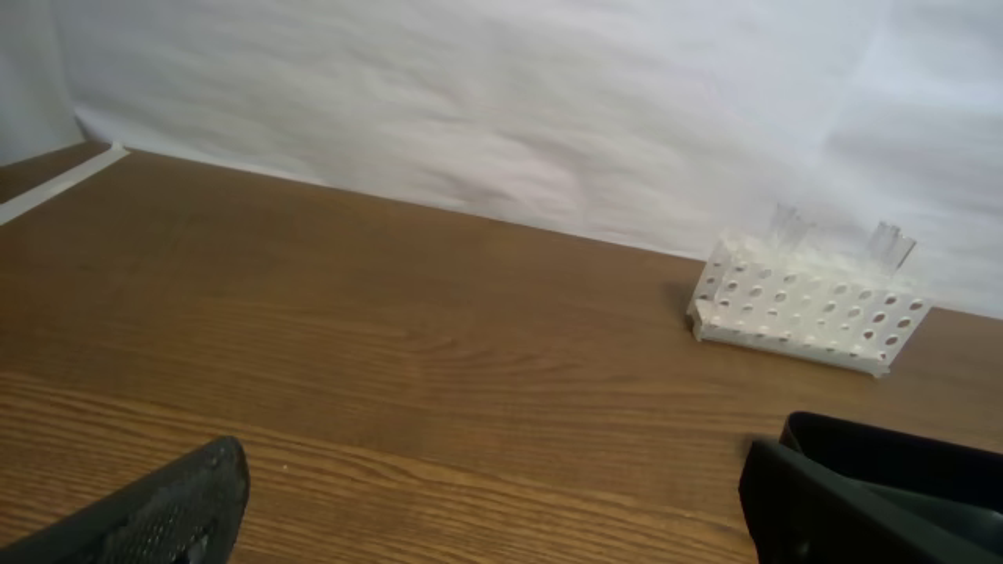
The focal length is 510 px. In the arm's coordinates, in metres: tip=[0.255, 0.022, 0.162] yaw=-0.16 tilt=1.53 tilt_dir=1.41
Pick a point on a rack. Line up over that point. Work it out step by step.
Rack: at (809, 306)
Spot straight below the gripper: below the image
Offset right in the image ≈ 0.289 m
Offset up in the image ≈ 0.316 m
Image right, in the arm's axes = (cos(yaw), sin(yaw)) = (cos(-0.16), sin(-0.16)) = (0.987, -0.159)
Image up, in the arm's axes = (-sin(yaw), cos(yaw)) = (0.159, 0.987)
Move = offset right · image right + offset up · image up = 0.289 · (0.987, -0.159) + 0.316 · (0.159, 0.987) = (0.335, 0.266) m
Goal = tip + move = (0.255, 0.022) + (0.335, 0.266) = (0.590, 0.288) m
Distance to move = √(0.335² + 0.266²) = 0.428 m
Lined up before the move (within 0.02 m)? 0.428 ≥ 0.02, so no
